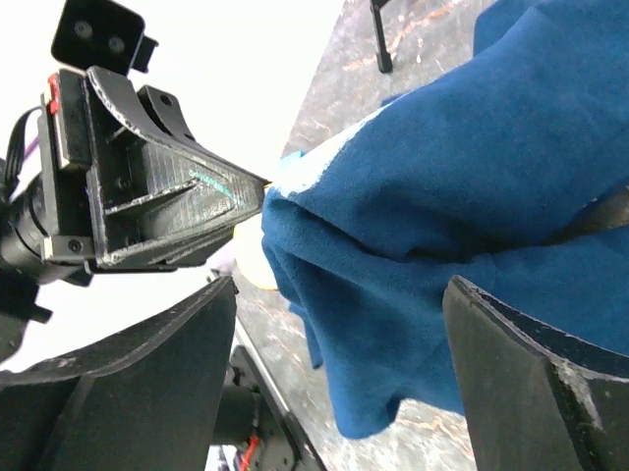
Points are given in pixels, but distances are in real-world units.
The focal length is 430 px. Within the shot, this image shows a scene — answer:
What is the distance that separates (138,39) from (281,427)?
1.185 feet

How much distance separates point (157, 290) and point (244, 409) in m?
0.329

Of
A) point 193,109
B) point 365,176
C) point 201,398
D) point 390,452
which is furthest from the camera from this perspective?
point 193,109

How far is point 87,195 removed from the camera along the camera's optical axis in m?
0.220

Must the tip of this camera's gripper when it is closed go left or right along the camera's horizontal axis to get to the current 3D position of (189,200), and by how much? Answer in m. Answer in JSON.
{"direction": "left", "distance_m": 0.065}

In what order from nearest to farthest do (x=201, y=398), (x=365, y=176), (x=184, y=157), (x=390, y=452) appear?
(x=201, y=398) < (x=365, y=176) < (x=184, y=157) < (x=390, y=452)

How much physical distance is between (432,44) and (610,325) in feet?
1.043

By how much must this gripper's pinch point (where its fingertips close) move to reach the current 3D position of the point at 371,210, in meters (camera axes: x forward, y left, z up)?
(0.005, -0.012, 0.026)

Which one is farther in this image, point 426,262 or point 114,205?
point 114,205

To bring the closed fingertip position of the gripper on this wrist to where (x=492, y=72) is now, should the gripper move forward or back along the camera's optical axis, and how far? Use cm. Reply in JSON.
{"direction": "forward", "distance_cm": 2.4}

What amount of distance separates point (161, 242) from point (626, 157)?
0.216 meters

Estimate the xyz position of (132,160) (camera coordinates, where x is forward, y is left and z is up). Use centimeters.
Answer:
(21.7, 9.0, 3.7)

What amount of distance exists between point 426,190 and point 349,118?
0.364 m

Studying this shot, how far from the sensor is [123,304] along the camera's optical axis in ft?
2.271

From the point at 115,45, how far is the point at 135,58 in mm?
16

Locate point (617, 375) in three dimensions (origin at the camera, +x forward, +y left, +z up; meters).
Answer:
(0.062, -0.047, -0.022)

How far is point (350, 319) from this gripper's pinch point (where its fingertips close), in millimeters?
18

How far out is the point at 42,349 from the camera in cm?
66.4

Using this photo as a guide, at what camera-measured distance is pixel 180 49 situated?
59.5cm

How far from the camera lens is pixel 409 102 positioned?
16.6 centimetres

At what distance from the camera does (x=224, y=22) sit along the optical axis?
606mm

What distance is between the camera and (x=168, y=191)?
0.641 ft

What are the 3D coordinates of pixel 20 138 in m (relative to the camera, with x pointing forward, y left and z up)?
(0.231, 0.153, 0.051)

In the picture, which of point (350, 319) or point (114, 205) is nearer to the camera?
point (350, 319)

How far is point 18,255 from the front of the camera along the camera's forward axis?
0.257 m

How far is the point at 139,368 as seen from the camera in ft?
0.268

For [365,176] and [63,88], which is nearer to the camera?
[365,176]
